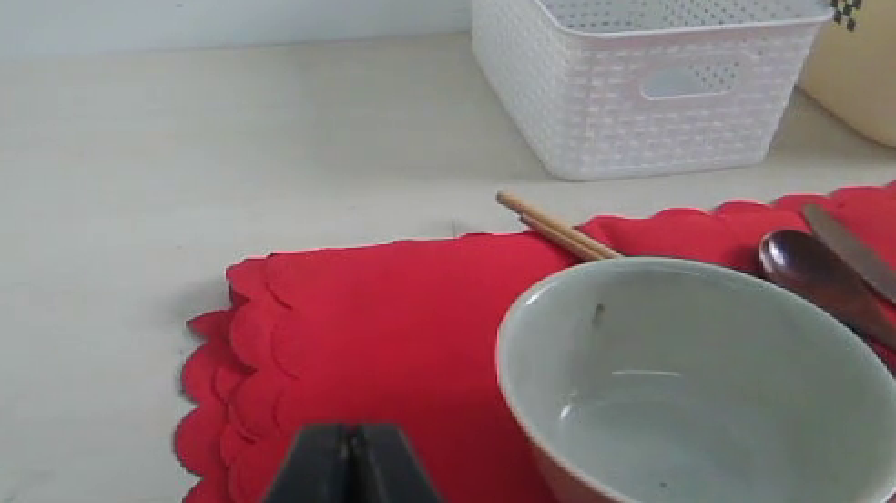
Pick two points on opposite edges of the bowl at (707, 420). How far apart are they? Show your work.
Physical size: about 12.1 cm
Opposite edges: (544, 479), (846, 328)
Size in pixels = sqrt((846 - 544)^2 + (479 - 328)^2) = 338 px
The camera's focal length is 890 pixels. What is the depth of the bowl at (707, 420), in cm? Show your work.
Distance from the camera = focal length * physical size / size in pixels = 890 * 12.1 / 338 = 31.9 cm
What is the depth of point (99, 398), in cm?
37.2
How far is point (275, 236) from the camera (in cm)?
46.6
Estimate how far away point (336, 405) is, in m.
0.356
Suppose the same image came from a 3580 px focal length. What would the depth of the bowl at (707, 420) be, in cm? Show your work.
Distance from the camera = focal length * physical size / size in pixels = 3580 * 12.1 / 338 = 128.2 cm
